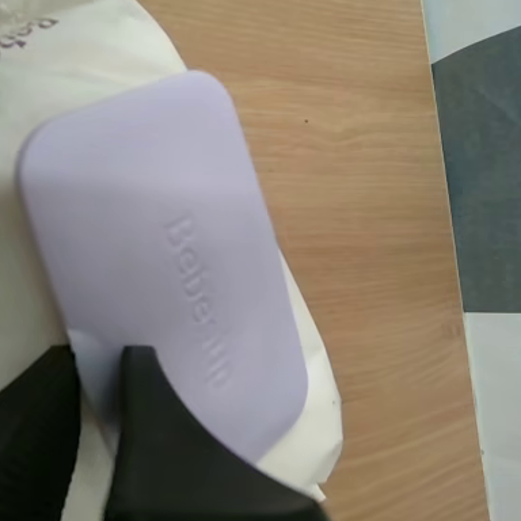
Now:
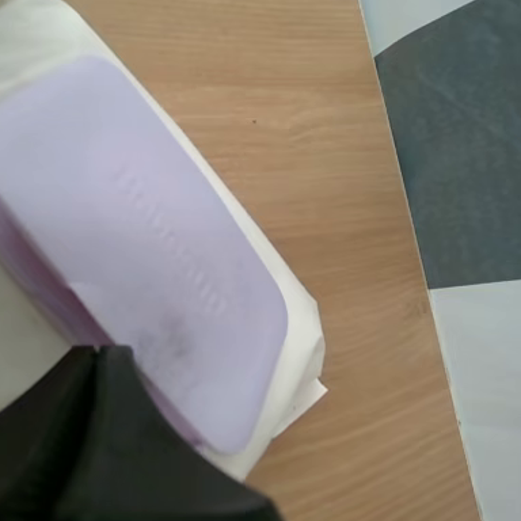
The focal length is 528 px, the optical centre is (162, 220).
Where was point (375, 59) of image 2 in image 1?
[432, 66]
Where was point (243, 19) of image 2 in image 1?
[304, 12]
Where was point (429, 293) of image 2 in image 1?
[464, 317]
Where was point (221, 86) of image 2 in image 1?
[276, 80]
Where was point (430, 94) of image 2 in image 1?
[490, 109]
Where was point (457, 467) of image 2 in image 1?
[476, 497]
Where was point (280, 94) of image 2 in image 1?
[334, 94]
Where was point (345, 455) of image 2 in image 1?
[366, 476]
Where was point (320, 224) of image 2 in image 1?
[363, 235]
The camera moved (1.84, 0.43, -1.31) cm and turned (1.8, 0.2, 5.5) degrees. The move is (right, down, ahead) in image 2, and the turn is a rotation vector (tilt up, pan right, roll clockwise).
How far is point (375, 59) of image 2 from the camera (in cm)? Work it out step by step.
Same point in image 1: (432, 66)
Lens distortion: small
Corrected for the turn = (432, 66) rotated by (-1.8, -0.2, -5.5) degrees = (412, 59)
Shift in x = 412 − 375 = 37 px
Pixels from centre = 412 − 162 = 250 px
Depth = (focal length × move right − pixels from centre × move ahead) ÷ shift = (528 × 1.84 − 250 × (-1.31)) ÷ 37 = (971.52 − (-327.5)) ÷ 37 = 1299.02 ÷ 37 = 35.1 cm
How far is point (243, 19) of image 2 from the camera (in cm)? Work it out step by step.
Same point in image 1: (304, 12)
Lens distortion: small
Corrected for the turn = (304, 12) rotated by (-1.8, -0.2, -5.5) degrees = (281, 19)
Shift in x = 281 − 243 = 38 px
Pixels from centre = 281 − 162 = 119 px
Depth = (focal length × move right − pixels from centre × move ahead) ÷ shift = (528 × 1.84 − 119 × (-1.31)) ÷ 38 = (971.52 − (-155.89)) ÷ 38 = 1127.41 ÷ 38 = 29.7 cm
